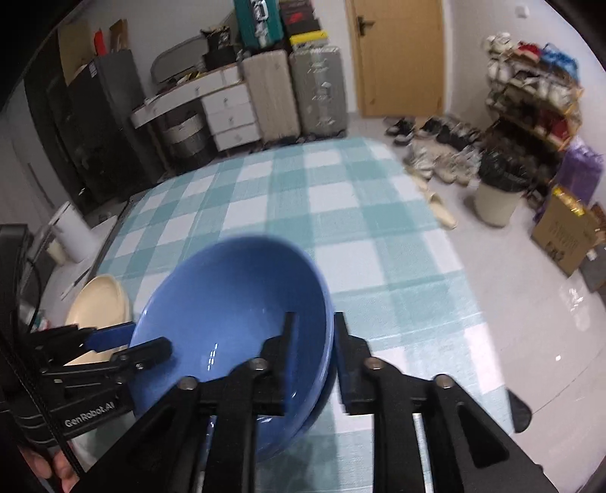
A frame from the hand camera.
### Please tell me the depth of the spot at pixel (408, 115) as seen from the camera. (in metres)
About 1.807 m.

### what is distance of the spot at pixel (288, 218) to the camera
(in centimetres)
About 35.6 cm.

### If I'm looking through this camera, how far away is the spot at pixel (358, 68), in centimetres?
About 145.7 cm.

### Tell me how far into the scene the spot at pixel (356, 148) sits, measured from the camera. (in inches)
About 19.1 in.

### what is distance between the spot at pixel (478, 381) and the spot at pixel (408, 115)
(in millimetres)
About 2392 mm.

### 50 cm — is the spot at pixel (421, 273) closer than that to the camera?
Yes.

